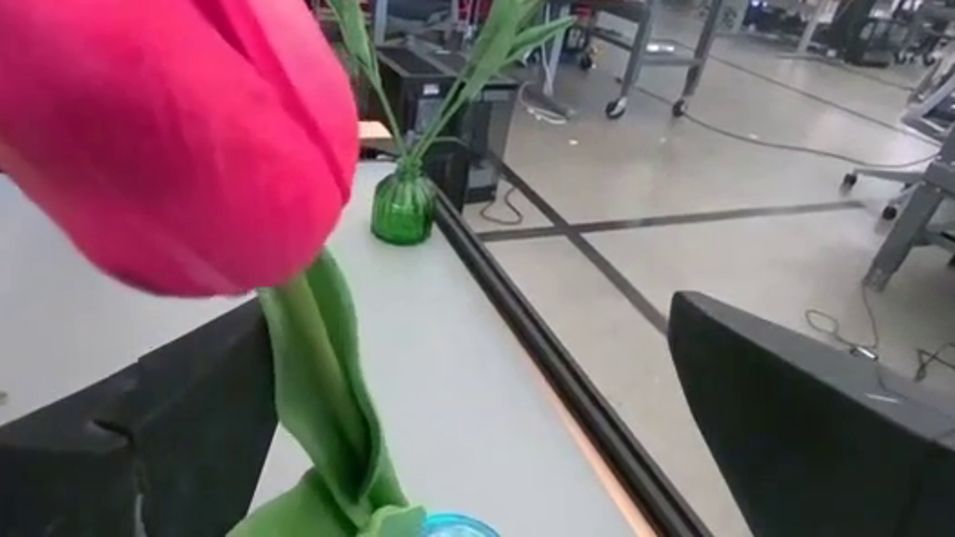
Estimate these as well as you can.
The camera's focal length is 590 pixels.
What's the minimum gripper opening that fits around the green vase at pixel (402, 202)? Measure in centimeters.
6.1 cm

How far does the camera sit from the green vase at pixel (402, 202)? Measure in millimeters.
589 mm

